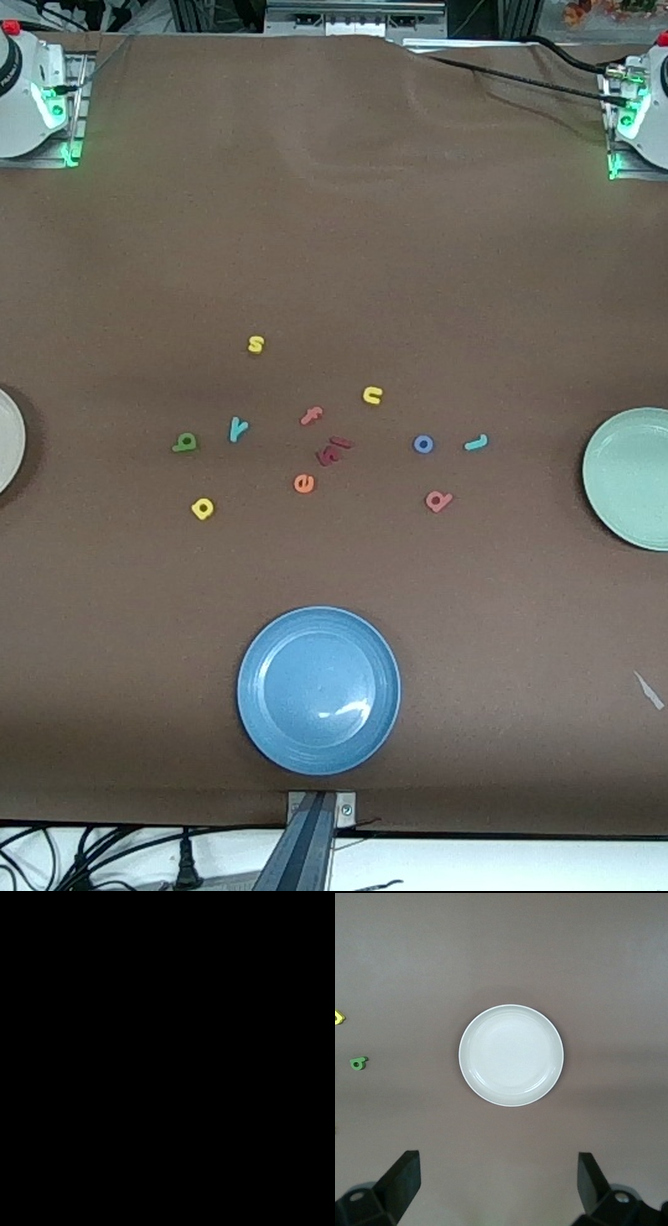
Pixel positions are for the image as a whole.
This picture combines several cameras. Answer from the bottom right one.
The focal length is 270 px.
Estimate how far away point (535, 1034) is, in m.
0.515
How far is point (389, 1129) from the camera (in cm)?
57.6
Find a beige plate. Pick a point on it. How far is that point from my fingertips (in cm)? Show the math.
Where the fingertips would meet: at (501, 1158), depth ~ 16.4 cm
Beige plate: at (510, 1055), depth ~ 52.8 cm
Ahead = object depth - fingertip depth = 52.8 - 16.4 = 36.4 cm
Right of the fingertips ~ -0.6 cm
Down from the fingertips ~ -7.1 cm
Distance = sqrt(ahead**2 + right**2 + down**2) = sqrt(36.4**2 + (-0.6)**2 + (-7.1)**2) = 37.1 cm
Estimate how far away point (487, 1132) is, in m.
0.572
